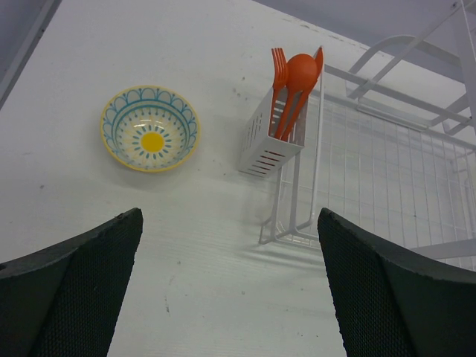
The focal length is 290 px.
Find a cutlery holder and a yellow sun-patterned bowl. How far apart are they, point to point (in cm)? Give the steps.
Cutlery holder: pixel (265, 152), depth: about 36.7 cm
Yellow sun-patterned bowl: pixel (149, 124), depth: about 40.3 cm
Gap across the image: about 16.3 cm
Depth gap = 40.3 - 36.7 = 3.6 cm
Total distance = sqrt(gap across the image^2 + depth gap^2) = sqrt(16.3^2 + 3.6^2) = 16.7 cm
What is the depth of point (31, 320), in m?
0.07
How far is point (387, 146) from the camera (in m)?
0.55
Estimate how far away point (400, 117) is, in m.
0.50
